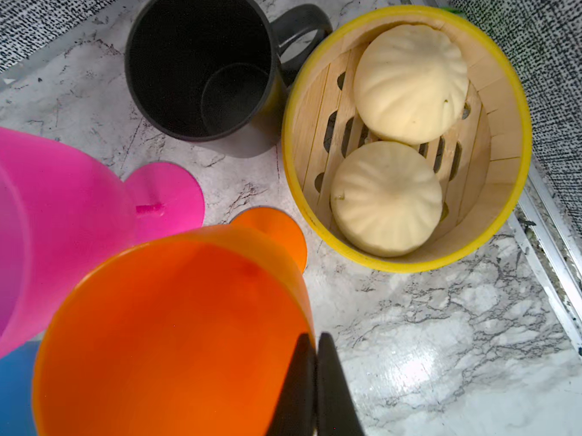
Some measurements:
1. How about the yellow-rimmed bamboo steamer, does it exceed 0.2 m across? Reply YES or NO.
NO
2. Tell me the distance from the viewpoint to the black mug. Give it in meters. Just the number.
0.212
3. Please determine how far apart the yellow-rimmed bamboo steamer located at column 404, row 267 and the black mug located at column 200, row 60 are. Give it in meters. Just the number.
0.198
